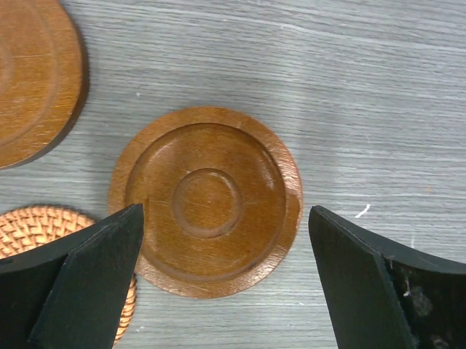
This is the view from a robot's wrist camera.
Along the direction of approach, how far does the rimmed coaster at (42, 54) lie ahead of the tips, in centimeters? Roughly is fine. 6 cm ahead.
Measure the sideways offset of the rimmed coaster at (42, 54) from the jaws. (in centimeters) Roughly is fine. 9 cm left, roughly.
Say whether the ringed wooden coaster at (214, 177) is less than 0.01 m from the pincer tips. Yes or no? no
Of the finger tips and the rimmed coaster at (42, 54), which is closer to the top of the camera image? The rimmed coaster at (42, 54) is nearer the top of the camera image than the finger tips.
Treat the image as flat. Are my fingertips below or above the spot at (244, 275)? In the image, the fingertips are above the spot at (244, 275).
